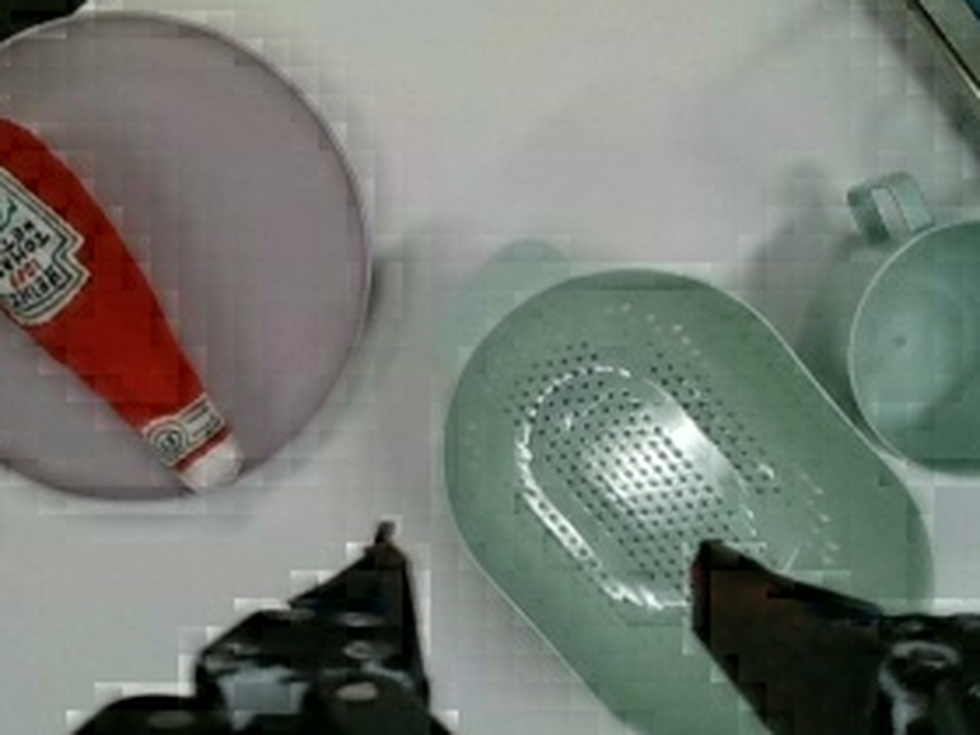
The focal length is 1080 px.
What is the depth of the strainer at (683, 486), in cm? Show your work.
Physical size ≈ 17.2 cm
Endpoints: (533, 621), (807, 376)
Apparent size = √((807 - 533)² + (621 - 376)²) = 368 px
Depth = focal length × physical size / apparent size = 1080 × 17.2 / 368 = 50.5 cm
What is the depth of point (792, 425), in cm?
51.5
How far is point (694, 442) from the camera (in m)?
0.541
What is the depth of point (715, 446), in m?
0.538
